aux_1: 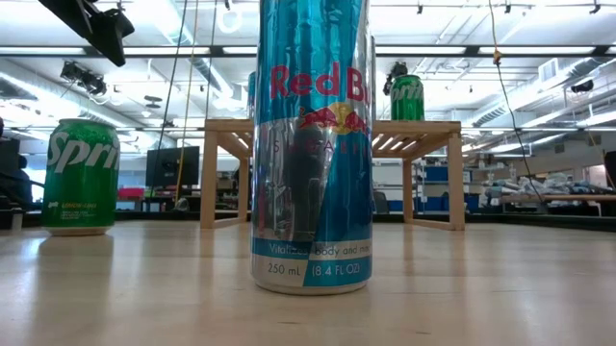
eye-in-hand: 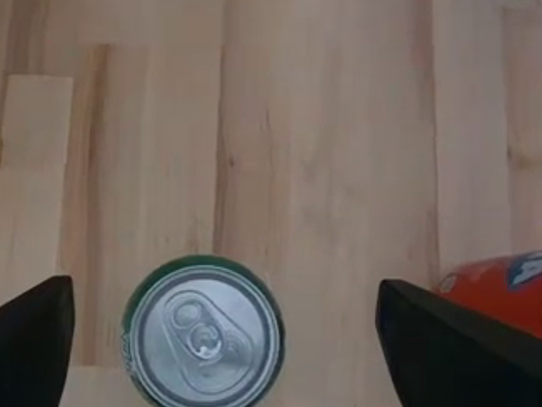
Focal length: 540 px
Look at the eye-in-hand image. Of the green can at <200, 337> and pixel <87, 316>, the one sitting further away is pixel <87, 316>.
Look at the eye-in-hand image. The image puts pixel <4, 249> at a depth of 0.302 m.
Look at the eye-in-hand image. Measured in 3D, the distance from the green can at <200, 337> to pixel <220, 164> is 0.160 m.
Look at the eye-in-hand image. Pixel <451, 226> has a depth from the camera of 0.351 m.
